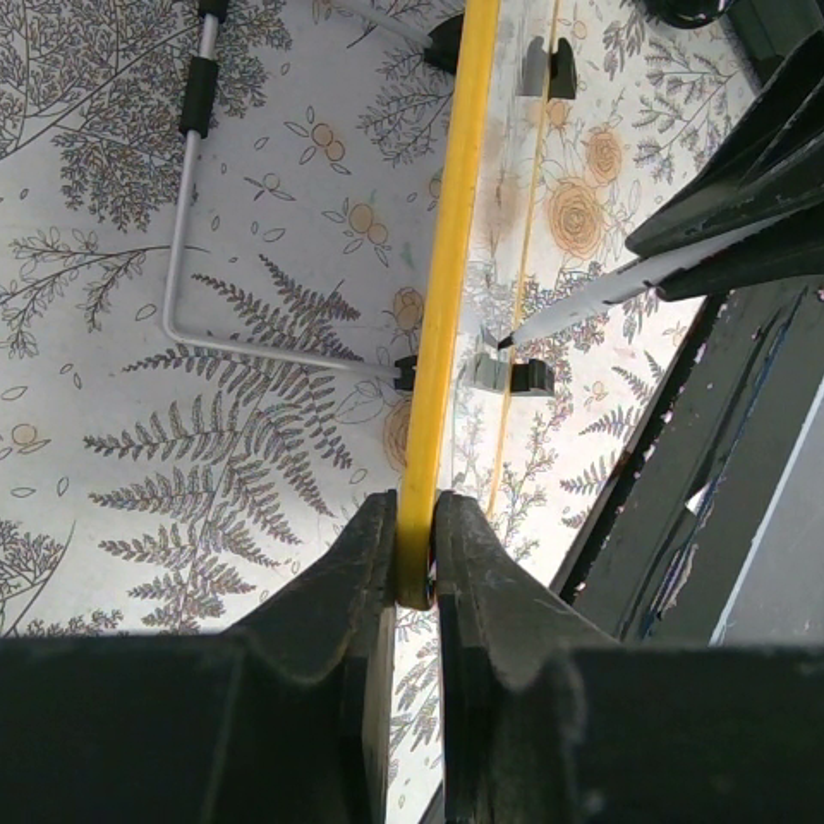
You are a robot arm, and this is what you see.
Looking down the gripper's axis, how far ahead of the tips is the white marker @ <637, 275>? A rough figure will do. 9 cm.
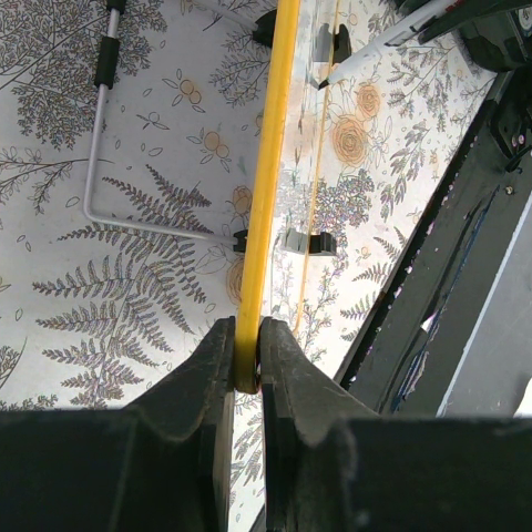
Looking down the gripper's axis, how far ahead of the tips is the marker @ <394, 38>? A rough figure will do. 15 cm.
